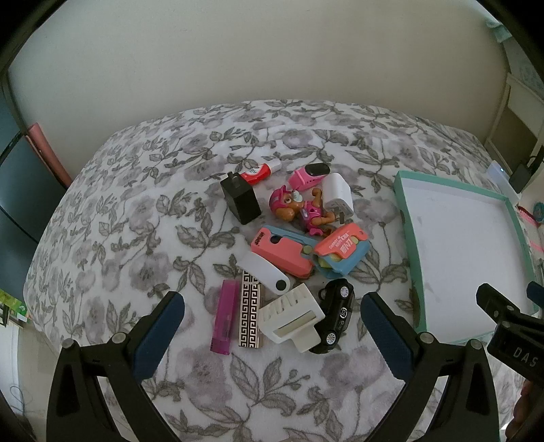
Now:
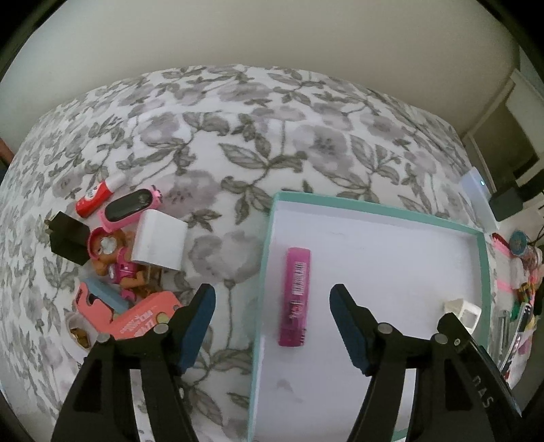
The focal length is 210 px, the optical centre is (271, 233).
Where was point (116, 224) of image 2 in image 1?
[315, 178]
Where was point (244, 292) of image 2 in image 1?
[392, 228]
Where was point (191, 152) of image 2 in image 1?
[329, 154]
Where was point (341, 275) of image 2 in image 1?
[437, 219]
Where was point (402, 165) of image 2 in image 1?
[449, 162]
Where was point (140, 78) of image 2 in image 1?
[243, 104]
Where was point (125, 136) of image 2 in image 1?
[260, 141]
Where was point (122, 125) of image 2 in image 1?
[254, 134]
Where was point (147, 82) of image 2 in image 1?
[254, 107]
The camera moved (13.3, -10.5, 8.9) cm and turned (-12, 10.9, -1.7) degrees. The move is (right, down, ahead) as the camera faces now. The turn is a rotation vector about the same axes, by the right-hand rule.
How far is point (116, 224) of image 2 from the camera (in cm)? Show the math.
Match in image 1: (315, 178)
Lens distortion: too large to triangulate
Depth by eye ~ 13.8 cm
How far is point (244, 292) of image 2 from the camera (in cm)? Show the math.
Match in image 1: (392, 228)
Lens distortion: too large to triangulate
Depth by eye ~ 17.2 cm
